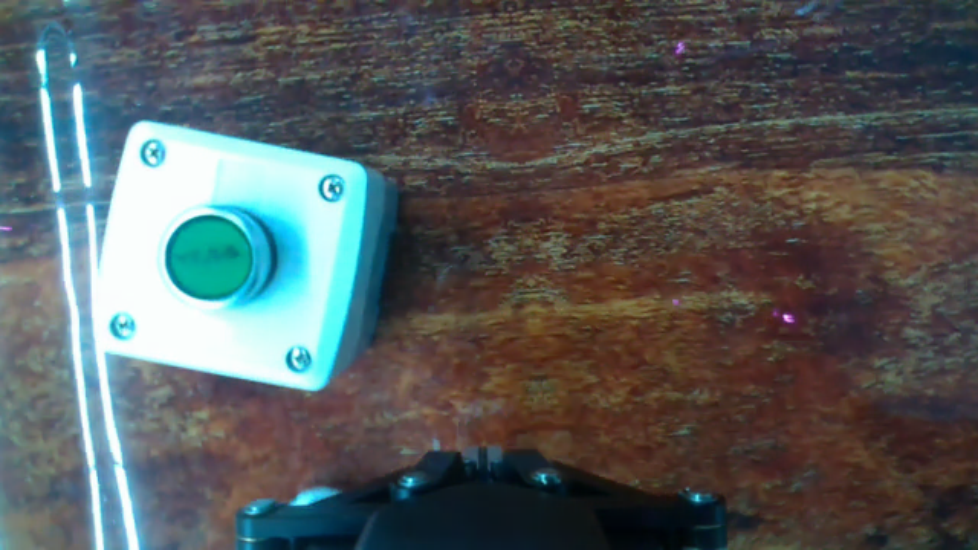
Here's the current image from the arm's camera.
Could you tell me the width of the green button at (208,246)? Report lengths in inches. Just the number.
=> 0.9
